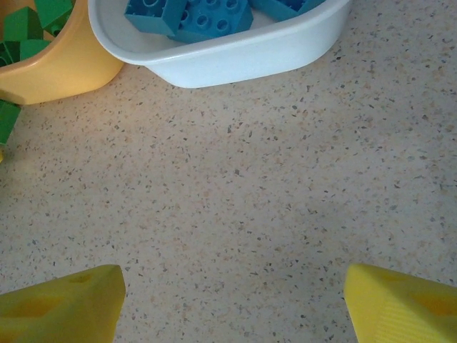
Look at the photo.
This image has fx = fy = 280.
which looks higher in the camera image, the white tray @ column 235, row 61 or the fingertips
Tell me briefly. The white tray @ column 235, row 61 is higher in the camera image.
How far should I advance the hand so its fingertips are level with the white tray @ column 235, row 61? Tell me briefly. 4.0 in from the fingertips.
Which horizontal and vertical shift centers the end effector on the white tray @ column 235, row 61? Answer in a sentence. The move is 0.1 in to the right and 2.4 in up.
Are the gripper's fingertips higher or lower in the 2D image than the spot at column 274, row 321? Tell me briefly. In the 2D image, the gripper's fingertips appear higher than the spot at column 274, row 321.
